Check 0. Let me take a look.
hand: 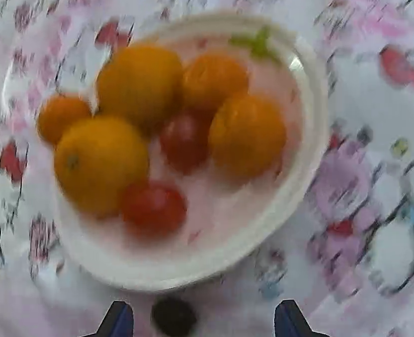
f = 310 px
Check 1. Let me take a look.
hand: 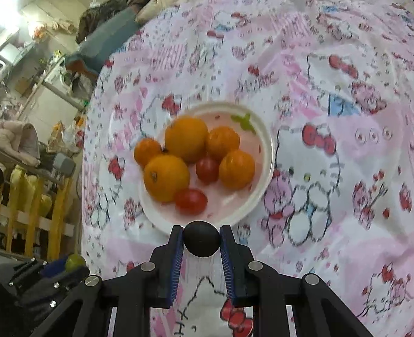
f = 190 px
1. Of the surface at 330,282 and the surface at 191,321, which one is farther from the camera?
The surface at 191,321.
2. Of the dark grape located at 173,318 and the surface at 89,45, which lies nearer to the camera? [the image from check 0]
The dark grape located at 173,318.
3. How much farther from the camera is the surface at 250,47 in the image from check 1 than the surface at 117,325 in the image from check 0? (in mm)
234 millimeters.
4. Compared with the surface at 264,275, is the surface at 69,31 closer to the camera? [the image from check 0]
No.
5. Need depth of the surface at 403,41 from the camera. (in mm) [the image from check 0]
151 millimeters.
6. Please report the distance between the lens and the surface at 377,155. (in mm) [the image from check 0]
139 millimeters.
